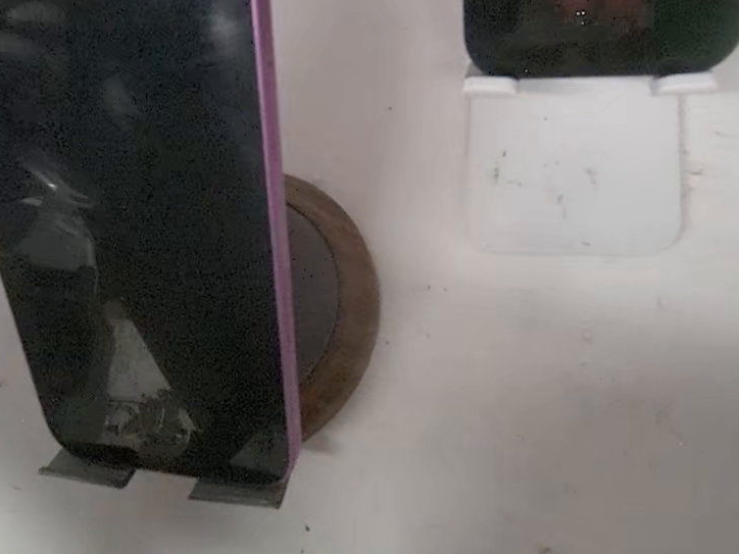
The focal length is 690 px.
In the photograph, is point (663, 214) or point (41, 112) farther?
point (663, 214)

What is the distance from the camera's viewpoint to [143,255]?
157 millimetres

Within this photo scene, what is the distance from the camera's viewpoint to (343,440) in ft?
0.693

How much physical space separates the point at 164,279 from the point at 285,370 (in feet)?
0.110

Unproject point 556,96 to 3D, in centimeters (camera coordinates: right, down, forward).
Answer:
(6.2, -5.4, 23.3)

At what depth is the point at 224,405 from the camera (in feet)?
0.558

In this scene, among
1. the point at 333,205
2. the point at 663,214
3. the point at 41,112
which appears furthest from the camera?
the point at 333,205

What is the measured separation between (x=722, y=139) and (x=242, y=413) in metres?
0.173

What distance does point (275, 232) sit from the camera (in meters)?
0.149

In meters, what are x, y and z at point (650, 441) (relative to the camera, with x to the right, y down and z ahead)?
(0.083, 0.045, 0.195)

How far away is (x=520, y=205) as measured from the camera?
22.2cm

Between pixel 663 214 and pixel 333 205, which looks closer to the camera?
pixel 663 214

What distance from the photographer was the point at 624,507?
18.9cm

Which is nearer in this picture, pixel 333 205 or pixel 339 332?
pixel 339 332

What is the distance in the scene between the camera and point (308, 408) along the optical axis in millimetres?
210

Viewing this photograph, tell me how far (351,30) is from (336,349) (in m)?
0.117

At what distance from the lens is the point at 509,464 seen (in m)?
0.200

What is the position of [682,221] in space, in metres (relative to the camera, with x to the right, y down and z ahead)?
(0.099, -0.015, 0.218)

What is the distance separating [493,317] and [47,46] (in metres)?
0.137

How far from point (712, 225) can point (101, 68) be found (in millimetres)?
178

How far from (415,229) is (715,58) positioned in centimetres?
9.7

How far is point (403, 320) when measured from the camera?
0.222m

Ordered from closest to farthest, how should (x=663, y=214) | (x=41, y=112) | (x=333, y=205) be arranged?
(x=41, y=112), (x=663, y=214), (x=333, y=205)
